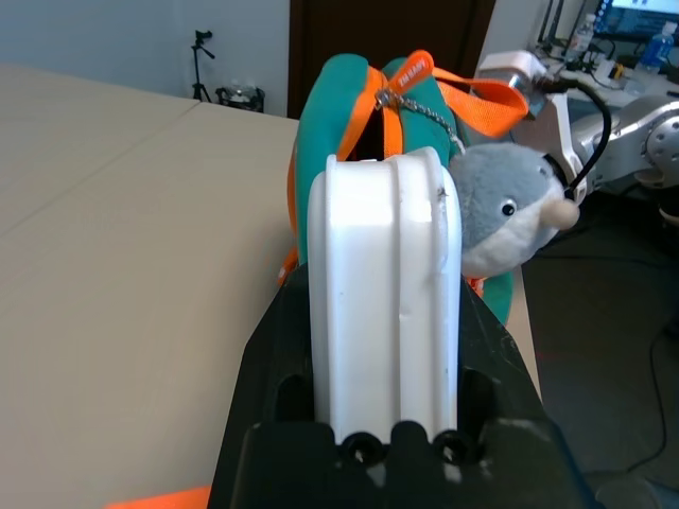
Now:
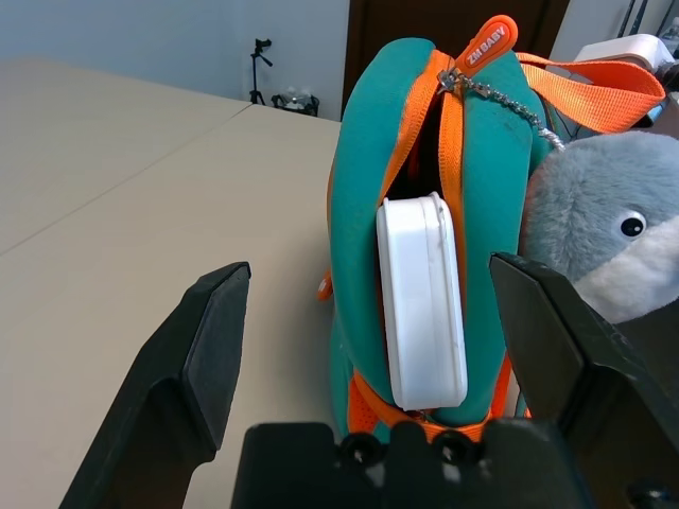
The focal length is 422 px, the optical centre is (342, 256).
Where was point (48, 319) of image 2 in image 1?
[28, 315]
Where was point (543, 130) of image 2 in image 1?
[453, 137]
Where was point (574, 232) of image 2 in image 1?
[473, 213]
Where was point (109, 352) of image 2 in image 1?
[92, 340]
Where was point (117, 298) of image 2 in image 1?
[92, 292]
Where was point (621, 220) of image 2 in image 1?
[502, 205]
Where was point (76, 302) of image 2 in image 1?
[53, 298]
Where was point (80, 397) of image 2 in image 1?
[70, 380]
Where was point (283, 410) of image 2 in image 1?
hidden
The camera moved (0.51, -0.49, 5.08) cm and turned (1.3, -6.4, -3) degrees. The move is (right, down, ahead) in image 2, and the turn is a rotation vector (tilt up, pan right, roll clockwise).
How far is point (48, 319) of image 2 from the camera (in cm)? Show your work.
In image 1: (28, 315)
Lens distortion: small
With the camera's turn undone = (28, 315) rotated by (-1.3, 6.4, 3) degrees = (92, 306)
Parallax in x = 92 − 48 = 44 px
Pixels from centre = 92 − 342 = -250 px
Depth = (focal length × move right − pixels from centre × move ahead) ÷ parallax = (422 × 0.51 − (-250) × 5.08) ÷ 44 = (215.22 − (-1270)) ÷ 44 = 1485.22 ÷ 44 = 33.8 cm
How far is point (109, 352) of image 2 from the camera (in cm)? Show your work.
In image 1: (92, 340)
Lens distortion: small
With the camera's turn undone = (92, 340) rotated by (-1.3, 6.4, 3) degrees = (147, 334)
Parallax in x = 147 − 109 = 38 px
Pixels from centre = 147 − 342 = -195 px
Depth = (focal length × move right − pixels from centre × move ahead) ÷ parallax = (422 × 0.51 − (-195) × 5.08) ÷ 38 = (215.22 − (-990.6)) ÷ 38 = 1205.82 ÷ 38 = 31.7 cm
